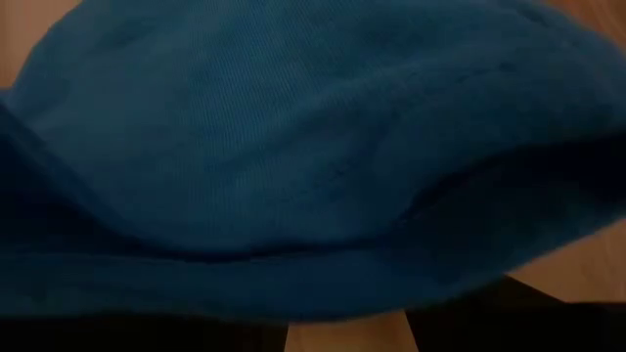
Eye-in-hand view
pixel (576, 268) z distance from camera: 98 mm.
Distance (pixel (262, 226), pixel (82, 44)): 120 mm.
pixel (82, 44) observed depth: 138 mm.
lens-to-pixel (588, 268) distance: 97 mm.
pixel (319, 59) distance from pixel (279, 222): 64 mm.
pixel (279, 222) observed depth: 100 mm.
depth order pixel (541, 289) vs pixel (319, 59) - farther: Pixel (319, 59).
